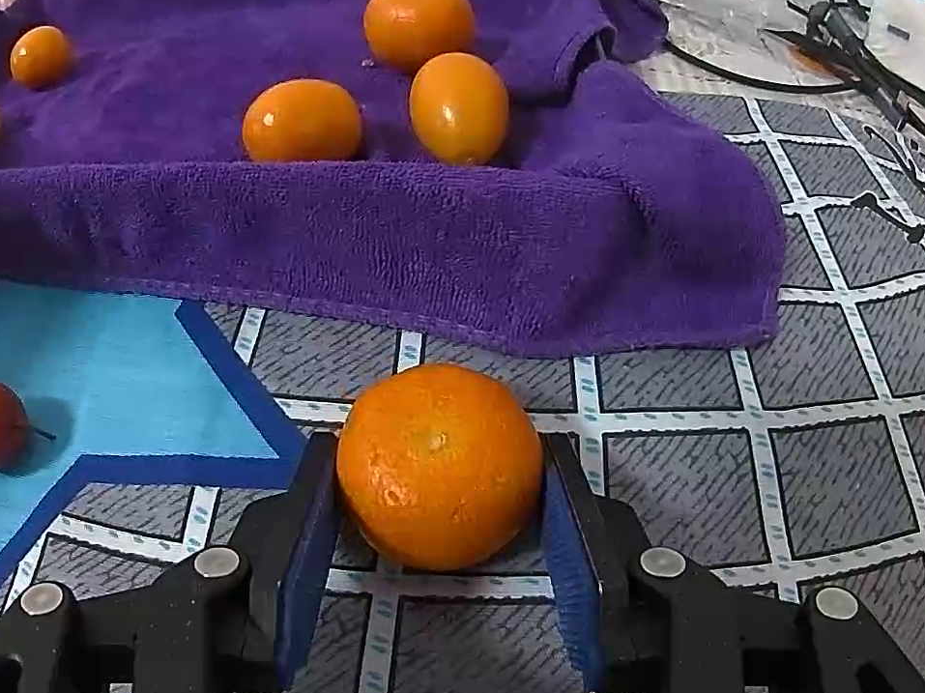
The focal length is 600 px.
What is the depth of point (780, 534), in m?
0.108
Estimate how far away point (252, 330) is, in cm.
14.8
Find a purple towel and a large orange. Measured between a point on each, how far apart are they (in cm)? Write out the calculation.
Purple towel: pixel (619, 227), depth ≈ 12.9 cm
Large orange: pixel (436, 449), depth ≈ 9.9 cm
Offset in the image plane ≈ 5.8 cm
Depth offset = 12.9 − 9.9 = 3.0 cm
Distance = √(offset in the image plane² + depth offset²) = √(5.8² + 3.0²) = 6.5 cm
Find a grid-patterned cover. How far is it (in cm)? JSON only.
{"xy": [924, 449], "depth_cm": 11.3}
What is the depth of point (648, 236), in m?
0.131
